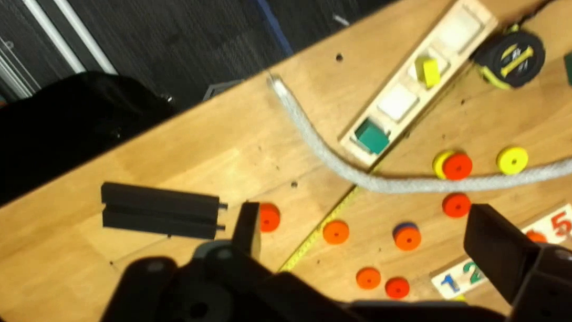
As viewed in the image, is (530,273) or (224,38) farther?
(224,38)

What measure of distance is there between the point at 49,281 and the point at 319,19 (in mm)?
1045

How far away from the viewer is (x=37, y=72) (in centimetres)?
131.0

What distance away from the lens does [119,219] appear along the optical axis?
54.1 centimetres

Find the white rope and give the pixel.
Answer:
[406, 186]

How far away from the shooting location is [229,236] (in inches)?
21.96

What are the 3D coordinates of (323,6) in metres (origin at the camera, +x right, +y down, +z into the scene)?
(0.122, -0.500, 1.248)

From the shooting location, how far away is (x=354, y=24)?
440mm

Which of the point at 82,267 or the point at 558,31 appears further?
the point at 82,267

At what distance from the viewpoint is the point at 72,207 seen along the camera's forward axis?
54.0 cm

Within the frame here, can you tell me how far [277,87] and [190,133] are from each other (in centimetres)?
12.7

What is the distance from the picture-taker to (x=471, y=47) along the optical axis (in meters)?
0.44

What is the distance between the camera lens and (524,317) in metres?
0.08

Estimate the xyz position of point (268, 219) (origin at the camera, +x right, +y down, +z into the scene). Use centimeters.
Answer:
(-2.4, 8.2, 53.4)

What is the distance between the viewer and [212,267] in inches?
4.31

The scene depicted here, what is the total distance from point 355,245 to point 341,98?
22.1 cm

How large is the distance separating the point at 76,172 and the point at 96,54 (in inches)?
36.23

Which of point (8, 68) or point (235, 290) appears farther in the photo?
point (8, 68)
